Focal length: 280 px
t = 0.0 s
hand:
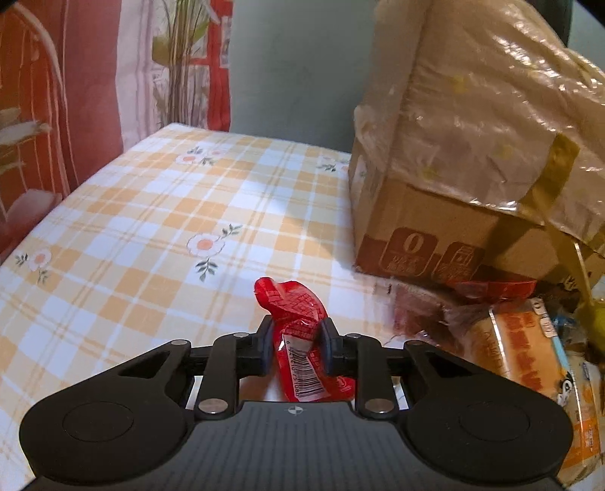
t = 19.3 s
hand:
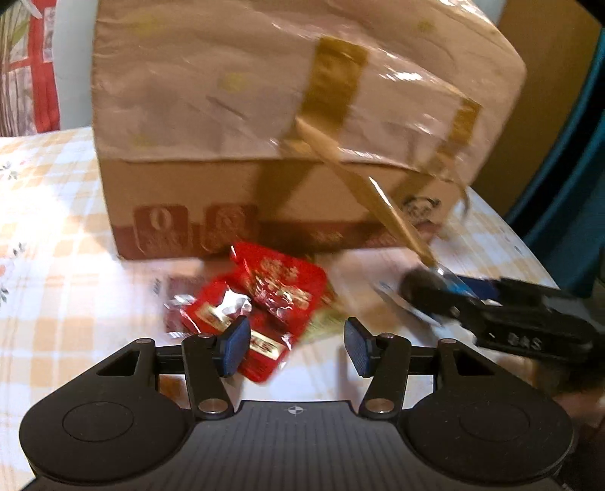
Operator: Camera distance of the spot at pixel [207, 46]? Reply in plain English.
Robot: Close to 3.6 inches.
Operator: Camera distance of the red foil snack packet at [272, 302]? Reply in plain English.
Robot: About 6.6 inches from the camera.
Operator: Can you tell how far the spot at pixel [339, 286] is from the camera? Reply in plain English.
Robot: Maybe 8.4 inches.
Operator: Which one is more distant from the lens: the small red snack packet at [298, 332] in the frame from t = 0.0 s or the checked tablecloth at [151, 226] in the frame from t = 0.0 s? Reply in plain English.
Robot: It's the checked tablecloth.
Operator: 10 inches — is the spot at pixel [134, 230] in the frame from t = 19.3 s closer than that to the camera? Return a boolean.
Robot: true
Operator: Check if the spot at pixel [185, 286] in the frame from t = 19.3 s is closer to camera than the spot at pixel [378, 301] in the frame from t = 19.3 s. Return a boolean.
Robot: true
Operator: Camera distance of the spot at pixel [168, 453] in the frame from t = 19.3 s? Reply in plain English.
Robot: Estimated at 1.6 inches.
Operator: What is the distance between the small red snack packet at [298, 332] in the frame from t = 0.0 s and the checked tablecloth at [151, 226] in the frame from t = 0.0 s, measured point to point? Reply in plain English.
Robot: Approximately 6.9 inches.
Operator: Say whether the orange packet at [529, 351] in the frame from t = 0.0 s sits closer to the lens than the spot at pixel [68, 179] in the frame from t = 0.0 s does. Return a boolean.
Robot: true
